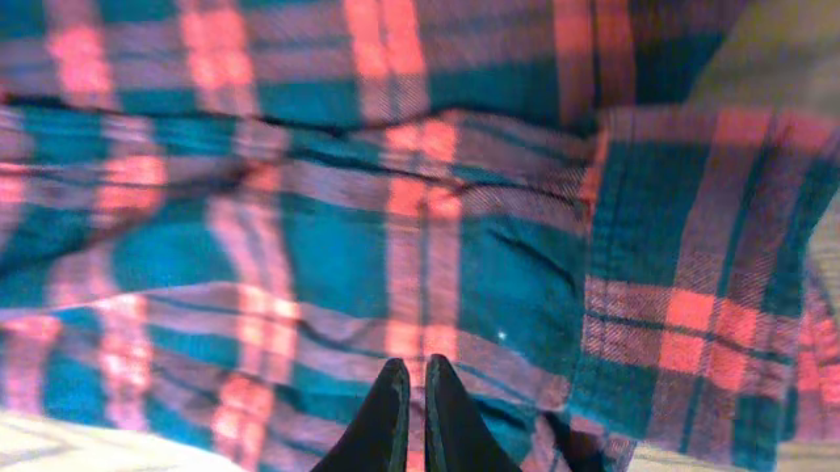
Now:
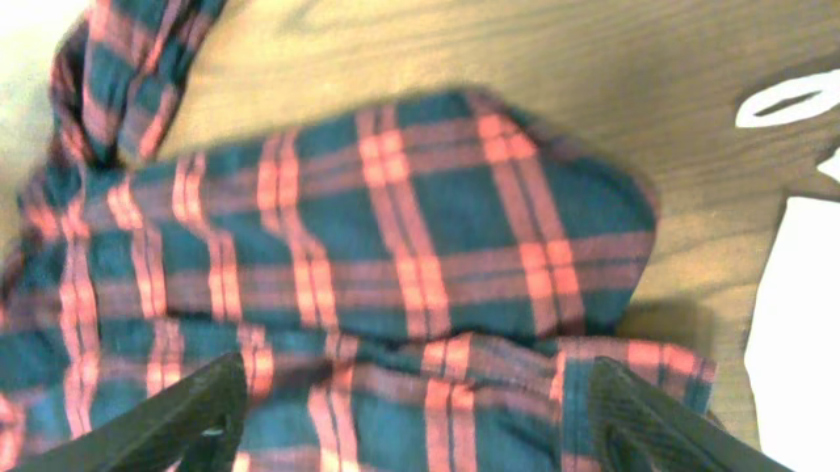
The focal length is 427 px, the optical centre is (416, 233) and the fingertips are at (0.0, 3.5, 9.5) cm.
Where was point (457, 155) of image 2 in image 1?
out of view
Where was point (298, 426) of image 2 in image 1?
[203, 254]
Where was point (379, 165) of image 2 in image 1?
out of view
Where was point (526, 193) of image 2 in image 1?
out of view
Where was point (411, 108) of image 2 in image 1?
out of view
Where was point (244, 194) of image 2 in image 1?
out of view
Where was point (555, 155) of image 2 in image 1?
out of view
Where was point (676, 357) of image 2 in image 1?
[796, 128]
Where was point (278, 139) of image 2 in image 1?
out of view
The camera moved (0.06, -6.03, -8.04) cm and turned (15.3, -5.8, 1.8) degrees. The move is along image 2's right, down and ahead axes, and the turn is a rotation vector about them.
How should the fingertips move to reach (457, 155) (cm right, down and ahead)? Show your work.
Match in image 1: out of view, so can't triangulate
Depth ≈ 24.9 cm
Right of the camera = (x − centre x) × depth ÷ focal length = (457 − 416) × 24.9 ÷ 427 = 2.4 cm
Down from the camera = (y − centre y) × depth ÷ focal length = (155 − 233) × 24.9 ÷ 427 = -4.5 cm
Offset = (right, down, depth) − fingertips = (2.4, -4.5, 24.9) − (0.0, 3.5, 9.5) = (2.4, -8.0, 15.4) cm
If I closed now, would that point be between the fingertips? no
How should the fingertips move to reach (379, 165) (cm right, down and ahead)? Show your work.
Match in image 1: out of view, so can't triangulate
Depth ≈ 26.0 cm
Right of the camera = (x − centre x) × depth ÷ focal length = (379 − 416) × 26.0 ÷ 427 = -2.3 cm
Down from the camera = (y − centre y) × depth ÷ focal length = (165 − 233) × 26.0 ÷ 427 = -4.1 cm
Offset = (right, down, depth) − fingertips = (-2.3, -4.1, 26.0) − (0.0, 3.5, 9.5) = (-2.3, -7.6, 16.5) cm
If I closed now, would that point be between the fingertips? no
